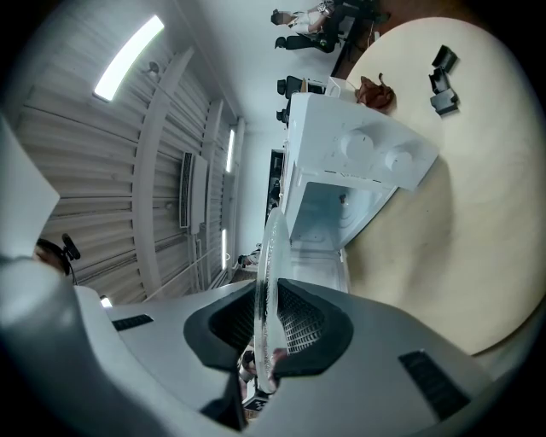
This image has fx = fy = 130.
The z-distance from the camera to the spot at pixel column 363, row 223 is 30.8 cm.
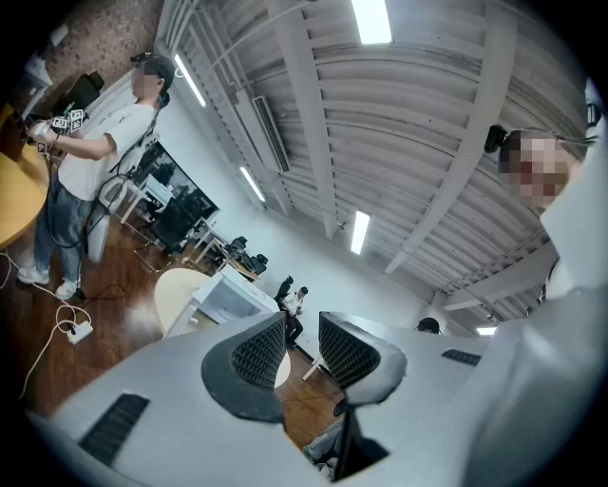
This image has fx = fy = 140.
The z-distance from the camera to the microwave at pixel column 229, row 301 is 86.5 cm.
